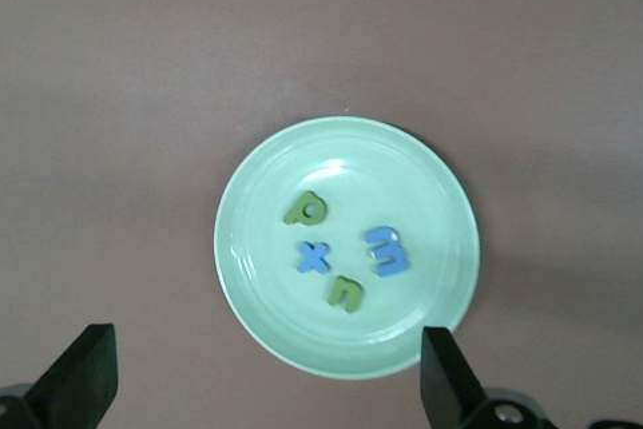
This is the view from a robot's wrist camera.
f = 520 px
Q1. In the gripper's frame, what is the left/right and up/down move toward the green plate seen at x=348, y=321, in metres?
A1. 0.047 metres right, 0.088 metres down

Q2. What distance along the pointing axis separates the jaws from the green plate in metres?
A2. 0.240 metres

